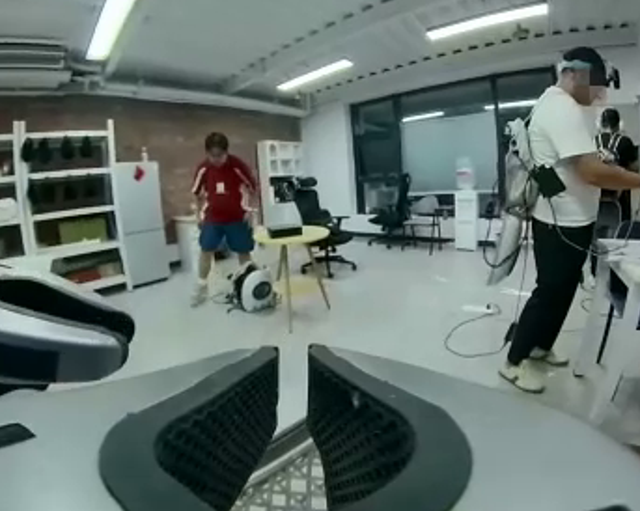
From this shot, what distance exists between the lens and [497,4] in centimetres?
206.8

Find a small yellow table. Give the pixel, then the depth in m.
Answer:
(303,237), 2.076 m

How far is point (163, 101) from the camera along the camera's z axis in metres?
3.348

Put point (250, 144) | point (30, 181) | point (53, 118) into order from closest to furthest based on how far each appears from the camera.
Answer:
point (30, 181)
point (53, 118)
point (250, 144)

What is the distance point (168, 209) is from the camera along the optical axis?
3.810 m

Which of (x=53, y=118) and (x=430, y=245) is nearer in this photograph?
(x=53, y=118)

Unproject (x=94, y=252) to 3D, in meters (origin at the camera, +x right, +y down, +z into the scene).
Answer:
(-2.732, 0.050, 2.817)

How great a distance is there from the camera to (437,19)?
249.4 centimetres

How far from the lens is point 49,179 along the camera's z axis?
82.86 inches

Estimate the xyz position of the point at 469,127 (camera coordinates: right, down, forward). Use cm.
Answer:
(240.6, -192.8, 395.0)

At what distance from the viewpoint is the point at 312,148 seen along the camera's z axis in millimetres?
5462

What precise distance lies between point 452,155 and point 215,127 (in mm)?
3931

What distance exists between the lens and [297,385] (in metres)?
1.615

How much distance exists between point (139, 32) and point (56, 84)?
1286mm

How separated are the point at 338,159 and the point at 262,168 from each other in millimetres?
1502

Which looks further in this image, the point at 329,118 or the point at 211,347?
the point at 329,118

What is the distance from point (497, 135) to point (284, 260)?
12.404 ft

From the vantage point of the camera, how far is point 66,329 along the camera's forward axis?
103 millimetres
